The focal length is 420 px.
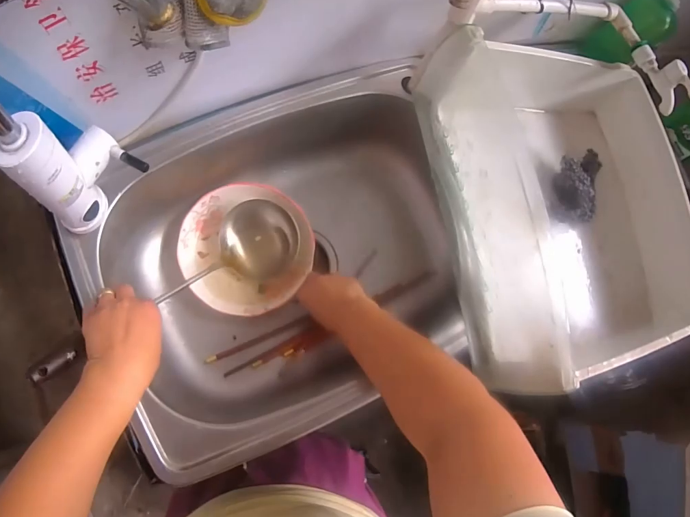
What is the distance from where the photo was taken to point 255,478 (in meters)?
0.50

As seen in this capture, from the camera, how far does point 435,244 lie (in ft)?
2.12

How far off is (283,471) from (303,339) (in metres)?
0.19

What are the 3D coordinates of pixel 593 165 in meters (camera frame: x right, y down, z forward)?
(0.371, -0.139, 0.535)

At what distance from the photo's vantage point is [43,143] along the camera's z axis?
246 millimetres

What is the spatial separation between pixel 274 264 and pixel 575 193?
1.398ft

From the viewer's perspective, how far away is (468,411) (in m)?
0.29

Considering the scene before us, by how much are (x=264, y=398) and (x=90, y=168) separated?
0.34 meters

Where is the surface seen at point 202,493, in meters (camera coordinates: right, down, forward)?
(-0.184, 0.321, 0.485)

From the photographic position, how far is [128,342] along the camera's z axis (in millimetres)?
318

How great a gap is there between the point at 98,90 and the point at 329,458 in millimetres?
550

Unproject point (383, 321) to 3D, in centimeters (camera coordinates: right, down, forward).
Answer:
(3.9, 6.2, 41.4)

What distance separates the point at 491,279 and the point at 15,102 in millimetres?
532

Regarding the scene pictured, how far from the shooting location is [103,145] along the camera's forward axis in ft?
1.14

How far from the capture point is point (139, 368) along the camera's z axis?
0.32 meters

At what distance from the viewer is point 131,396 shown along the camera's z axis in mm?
304

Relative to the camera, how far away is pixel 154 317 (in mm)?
356

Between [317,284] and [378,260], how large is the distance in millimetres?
165
